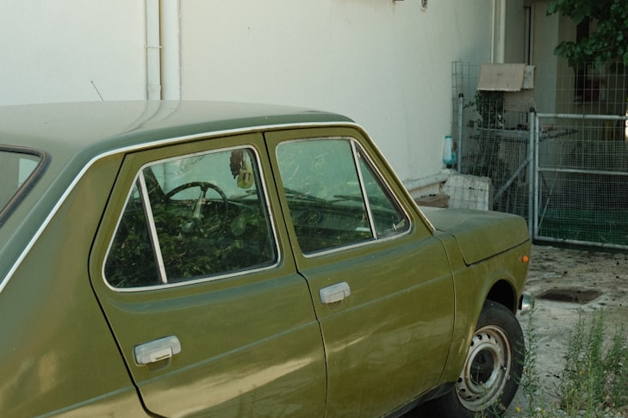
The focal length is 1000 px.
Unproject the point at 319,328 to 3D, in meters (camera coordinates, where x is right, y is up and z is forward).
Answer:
(0.02, -0.46, 3.77)

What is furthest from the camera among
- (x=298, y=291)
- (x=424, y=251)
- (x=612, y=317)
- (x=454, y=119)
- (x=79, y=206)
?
(x=454, y=119)

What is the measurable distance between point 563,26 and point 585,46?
4.85 m

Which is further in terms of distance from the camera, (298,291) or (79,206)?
(298,291)

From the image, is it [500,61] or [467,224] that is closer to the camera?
[467,224]

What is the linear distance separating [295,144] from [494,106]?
786 cm

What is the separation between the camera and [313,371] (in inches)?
146

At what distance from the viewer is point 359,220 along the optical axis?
4.25 meters

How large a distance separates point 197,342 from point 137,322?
0.87ft

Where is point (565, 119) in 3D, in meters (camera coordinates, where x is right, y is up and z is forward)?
(3.57, 1.28, 14.19)

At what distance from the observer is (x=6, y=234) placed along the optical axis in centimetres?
288

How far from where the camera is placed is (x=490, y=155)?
11470 mm

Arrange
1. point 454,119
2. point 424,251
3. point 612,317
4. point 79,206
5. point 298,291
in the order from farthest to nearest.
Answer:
point 454,119 > point 612,317 > point 424,251 > point 298,291 > point 79,206

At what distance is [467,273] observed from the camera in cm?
479

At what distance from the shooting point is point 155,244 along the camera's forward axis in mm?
3247

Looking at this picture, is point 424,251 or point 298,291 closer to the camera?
point 298,291

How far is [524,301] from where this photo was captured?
5520 mm

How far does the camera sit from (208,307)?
11.0 ft

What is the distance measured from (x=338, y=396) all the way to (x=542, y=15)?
11.6 meters

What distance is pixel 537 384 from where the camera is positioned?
225 inches

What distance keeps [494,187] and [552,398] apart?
5.77 m

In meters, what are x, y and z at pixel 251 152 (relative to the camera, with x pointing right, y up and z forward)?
(-0.23, 0.21, 3.75)

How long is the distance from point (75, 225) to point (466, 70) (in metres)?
9.08
